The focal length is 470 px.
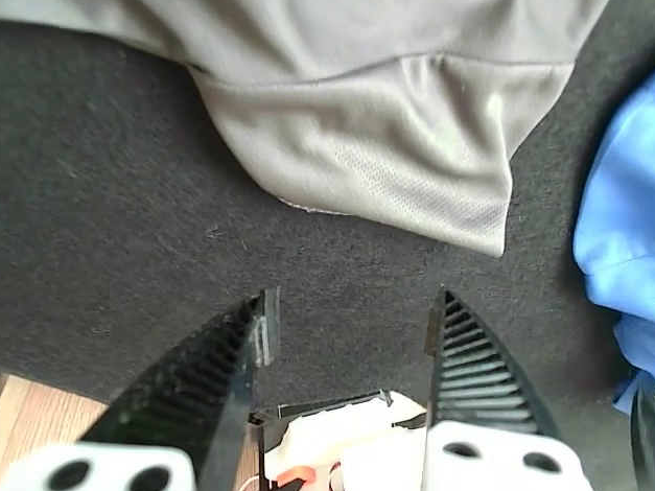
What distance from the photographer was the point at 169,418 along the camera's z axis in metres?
0.09

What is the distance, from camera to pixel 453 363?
10.1cm

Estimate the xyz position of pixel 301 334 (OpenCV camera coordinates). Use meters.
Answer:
(-0.013, 0.046, 0.243)

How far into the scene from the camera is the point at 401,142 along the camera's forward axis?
0.487 ft

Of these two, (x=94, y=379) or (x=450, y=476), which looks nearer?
(x=450, y=476)

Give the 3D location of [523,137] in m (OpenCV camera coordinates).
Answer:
(0.071, -0.039, 0.173)

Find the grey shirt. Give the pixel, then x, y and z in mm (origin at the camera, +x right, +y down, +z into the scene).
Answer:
(390, 132), at (19, -34, 145)

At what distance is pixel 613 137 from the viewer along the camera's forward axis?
18.1 centimetres

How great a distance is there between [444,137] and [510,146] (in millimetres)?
36

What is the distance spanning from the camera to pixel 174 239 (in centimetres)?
19.4

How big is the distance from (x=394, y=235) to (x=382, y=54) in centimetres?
9.0

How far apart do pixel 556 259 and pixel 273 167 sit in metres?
0.15

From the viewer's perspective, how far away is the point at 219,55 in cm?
11.8

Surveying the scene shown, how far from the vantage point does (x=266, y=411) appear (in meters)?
0.28

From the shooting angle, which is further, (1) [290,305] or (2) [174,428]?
(1) [290,305]

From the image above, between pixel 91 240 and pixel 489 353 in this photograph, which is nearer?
pixel 489 353

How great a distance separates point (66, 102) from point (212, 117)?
0.05 meters

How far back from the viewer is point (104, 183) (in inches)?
6.77
